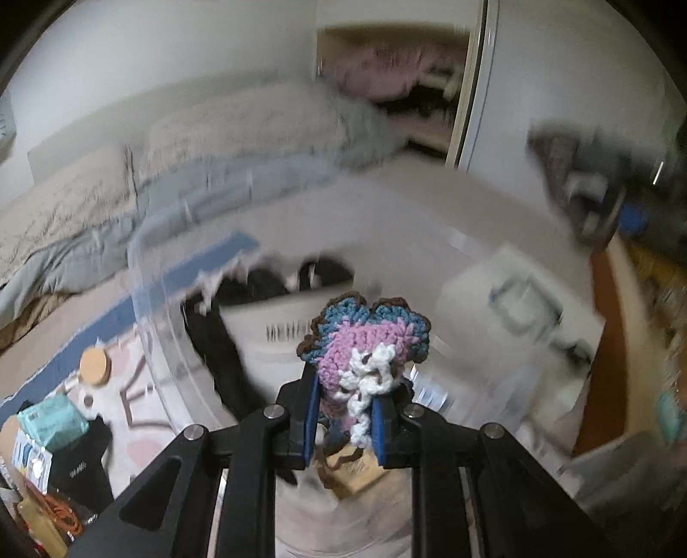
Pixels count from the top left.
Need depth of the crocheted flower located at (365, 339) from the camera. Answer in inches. 4.0 in
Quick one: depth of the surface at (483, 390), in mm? 320 mm
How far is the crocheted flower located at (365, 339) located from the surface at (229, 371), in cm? 17.4 cm
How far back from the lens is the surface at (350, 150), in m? 0.795 m
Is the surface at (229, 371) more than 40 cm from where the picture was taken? no
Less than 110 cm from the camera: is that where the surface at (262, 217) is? yes
